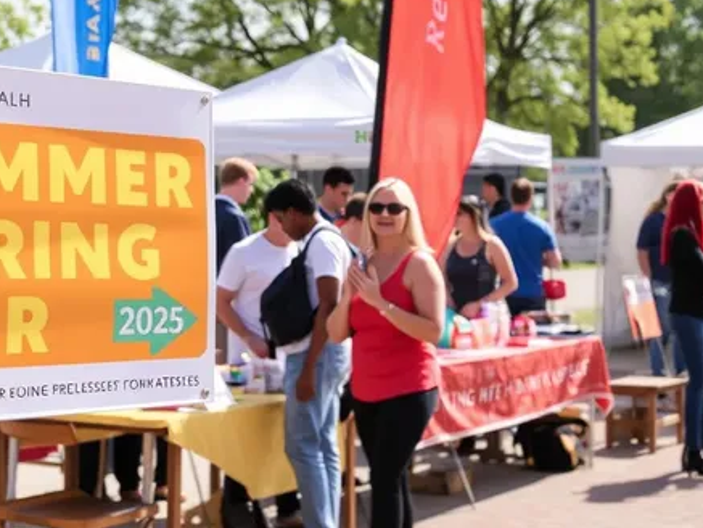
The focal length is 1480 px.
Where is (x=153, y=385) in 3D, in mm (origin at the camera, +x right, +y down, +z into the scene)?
(-536, 329, 3996)

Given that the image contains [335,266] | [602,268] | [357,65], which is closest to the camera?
[335,266]

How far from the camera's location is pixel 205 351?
162 inches

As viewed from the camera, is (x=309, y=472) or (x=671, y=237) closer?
(x=309, y=472)

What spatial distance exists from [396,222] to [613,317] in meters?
12.2

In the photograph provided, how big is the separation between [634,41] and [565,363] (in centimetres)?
2532

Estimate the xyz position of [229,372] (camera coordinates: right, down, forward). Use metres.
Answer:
(-0.58, 0.52, 7.05)

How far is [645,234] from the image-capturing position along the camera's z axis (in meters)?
13.4

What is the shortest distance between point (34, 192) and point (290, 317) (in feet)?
9.37

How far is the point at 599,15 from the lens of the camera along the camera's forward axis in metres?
32.9

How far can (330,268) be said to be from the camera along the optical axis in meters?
6.42

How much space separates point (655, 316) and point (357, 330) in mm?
7277

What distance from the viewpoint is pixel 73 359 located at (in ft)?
12.5

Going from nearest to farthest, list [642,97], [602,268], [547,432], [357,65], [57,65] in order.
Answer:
[57,65] → [547,432] → [357,65] → [602,268] → [642,97]

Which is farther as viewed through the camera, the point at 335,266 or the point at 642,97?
the point at 642,97

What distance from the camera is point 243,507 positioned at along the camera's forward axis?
23.2ft

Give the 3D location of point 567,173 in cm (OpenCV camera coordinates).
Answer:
(291, -123, 2011)

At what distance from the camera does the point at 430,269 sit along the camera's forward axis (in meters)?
5.89

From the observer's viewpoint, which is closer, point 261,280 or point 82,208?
point 82,208

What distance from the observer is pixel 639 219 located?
17.8m

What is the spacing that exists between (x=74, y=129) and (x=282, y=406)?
3.02 metres

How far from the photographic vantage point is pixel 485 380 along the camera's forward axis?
8492 mm

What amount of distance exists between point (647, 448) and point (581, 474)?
132 cm
